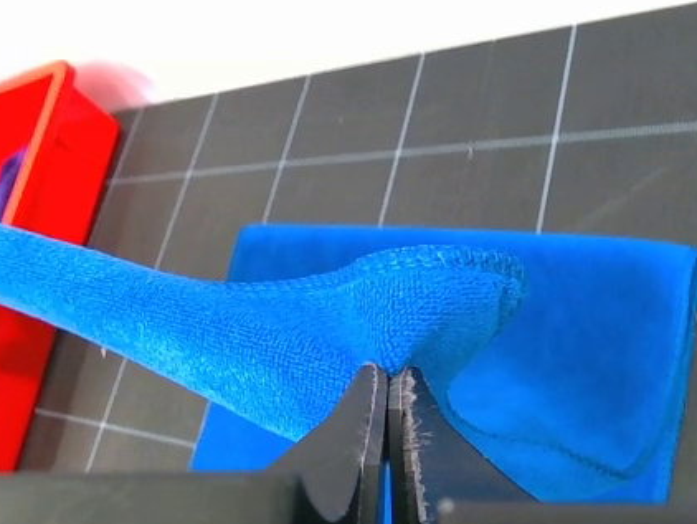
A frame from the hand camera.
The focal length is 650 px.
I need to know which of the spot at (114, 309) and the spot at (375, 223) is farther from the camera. Looks like the spot at (375, 223).
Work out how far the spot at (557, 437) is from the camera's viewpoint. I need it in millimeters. It's about 293 millimeters away.
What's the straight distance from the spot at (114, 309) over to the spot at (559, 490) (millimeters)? Around 205 millimeters.
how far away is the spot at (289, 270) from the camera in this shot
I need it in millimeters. Roughly 440 millimeters from the viewpoint.
